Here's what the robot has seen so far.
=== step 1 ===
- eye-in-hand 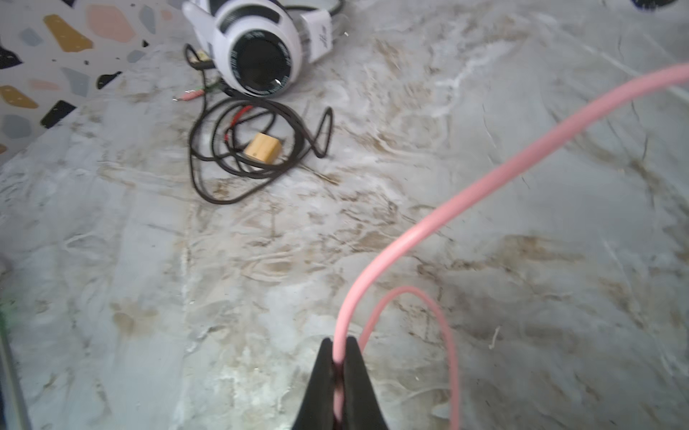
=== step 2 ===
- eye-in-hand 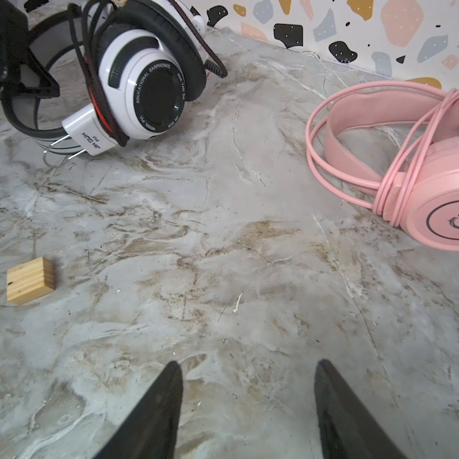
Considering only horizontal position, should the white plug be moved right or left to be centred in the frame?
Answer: Right
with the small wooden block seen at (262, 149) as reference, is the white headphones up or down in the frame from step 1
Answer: Up
